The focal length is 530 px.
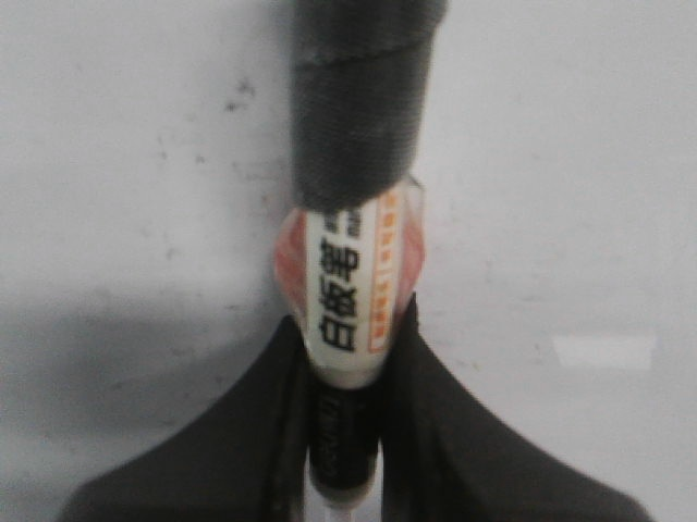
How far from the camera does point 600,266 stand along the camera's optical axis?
11.8 centimetres

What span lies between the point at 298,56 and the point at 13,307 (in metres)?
0.10

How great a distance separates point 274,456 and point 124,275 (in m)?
0.07

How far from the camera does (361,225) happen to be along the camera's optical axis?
0.09 meters

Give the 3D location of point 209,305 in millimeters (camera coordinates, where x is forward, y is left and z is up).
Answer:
(127, 33, -16)

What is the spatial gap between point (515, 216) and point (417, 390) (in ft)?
0.16

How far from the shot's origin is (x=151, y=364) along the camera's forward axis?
13.6 cm

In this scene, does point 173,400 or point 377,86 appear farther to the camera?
point 173,400

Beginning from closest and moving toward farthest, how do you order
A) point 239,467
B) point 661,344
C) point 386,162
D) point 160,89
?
point 239,467
point 386,162
point 160,89
point 661,344

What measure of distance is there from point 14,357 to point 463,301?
113mm

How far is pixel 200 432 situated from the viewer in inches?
2.87

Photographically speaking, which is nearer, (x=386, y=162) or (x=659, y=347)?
(x=386, y=162)

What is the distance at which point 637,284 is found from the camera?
12.0cm

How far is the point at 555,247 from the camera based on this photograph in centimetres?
11.7

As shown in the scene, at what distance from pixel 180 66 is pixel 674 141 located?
0.10m

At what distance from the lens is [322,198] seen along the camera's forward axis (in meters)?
0.09

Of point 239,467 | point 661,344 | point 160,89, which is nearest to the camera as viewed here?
point 239,467

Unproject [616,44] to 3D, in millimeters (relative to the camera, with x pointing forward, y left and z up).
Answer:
(98, -49, 35)

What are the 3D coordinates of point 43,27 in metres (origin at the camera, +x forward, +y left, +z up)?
(0.101, 0.057, 0.039)

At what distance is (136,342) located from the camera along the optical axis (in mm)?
132

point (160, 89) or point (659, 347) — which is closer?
point (160, 89)

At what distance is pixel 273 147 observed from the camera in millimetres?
109

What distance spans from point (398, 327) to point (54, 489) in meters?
0.12
